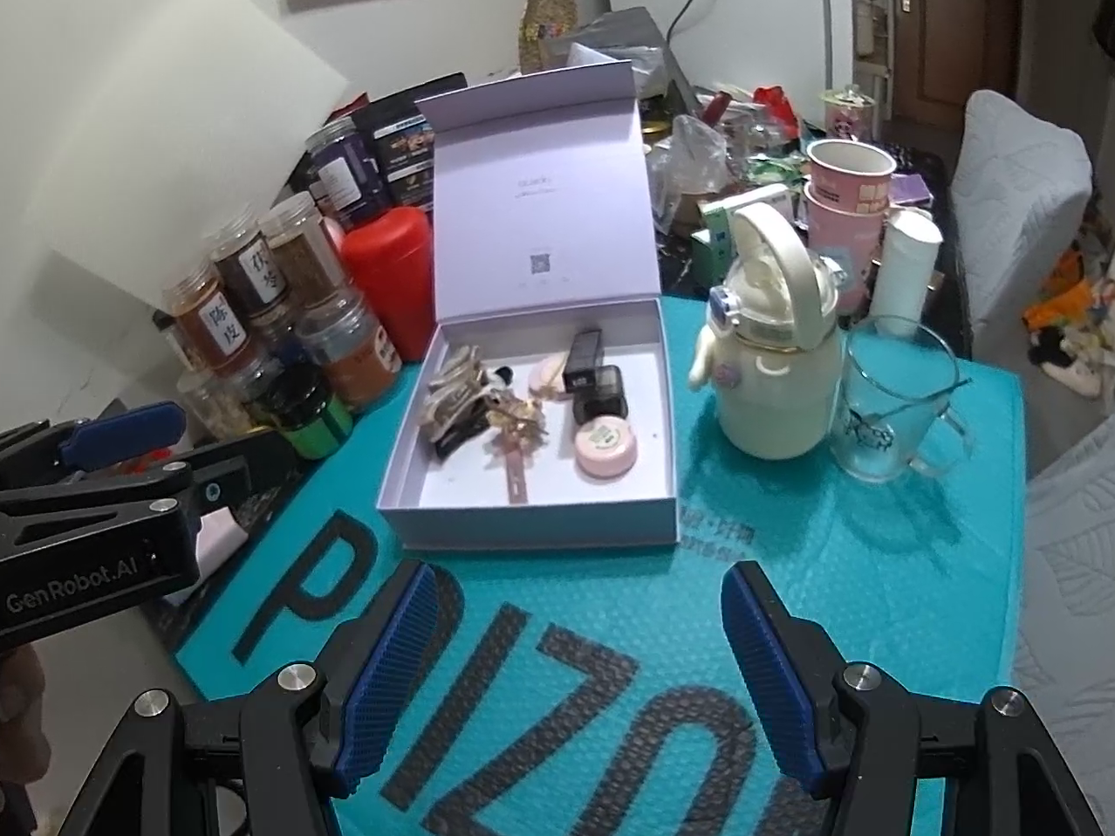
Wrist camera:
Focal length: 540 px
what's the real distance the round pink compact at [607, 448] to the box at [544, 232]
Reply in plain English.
The distance of the round pink compact at [607, 448] from the box at [544, 232] is about 226 millimeters.
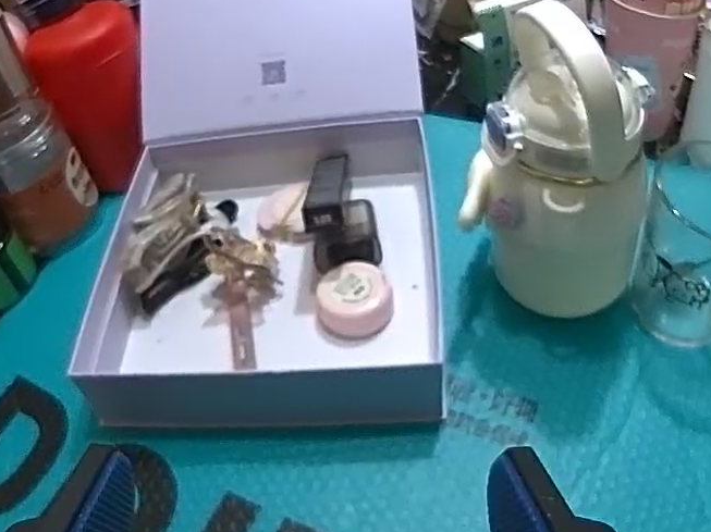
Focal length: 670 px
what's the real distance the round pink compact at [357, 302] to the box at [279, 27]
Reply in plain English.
The distance of the round pink compact at [357, 302] from the box at [279, 27] is about 231 millimeters.
